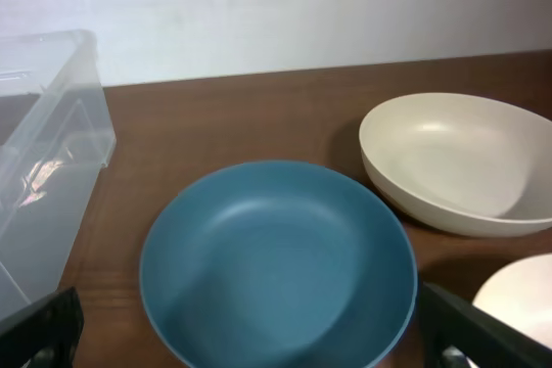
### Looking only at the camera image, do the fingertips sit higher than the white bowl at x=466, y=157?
No.

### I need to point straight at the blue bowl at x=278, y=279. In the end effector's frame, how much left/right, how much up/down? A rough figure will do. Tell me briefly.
You'd move 31 millimetres right and 119 millimetres down.

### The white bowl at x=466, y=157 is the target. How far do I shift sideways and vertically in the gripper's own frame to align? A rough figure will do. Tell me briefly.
Go 256 millimetres right and 58 millimetres down.

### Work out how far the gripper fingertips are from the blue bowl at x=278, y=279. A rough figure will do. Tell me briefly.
193 millimetres.

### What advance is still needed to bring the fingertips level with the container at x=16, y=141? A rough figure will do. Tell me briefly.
I'd say 157 millimetres.

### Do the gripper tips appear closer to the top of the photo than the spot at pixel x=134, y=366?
Yes.

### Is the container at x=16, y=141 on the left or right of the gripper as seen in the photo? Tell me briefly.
The answer is left.

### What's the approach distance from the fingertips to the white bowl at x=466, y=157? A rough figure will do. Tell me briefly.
283 millimetres in the pointing direction.

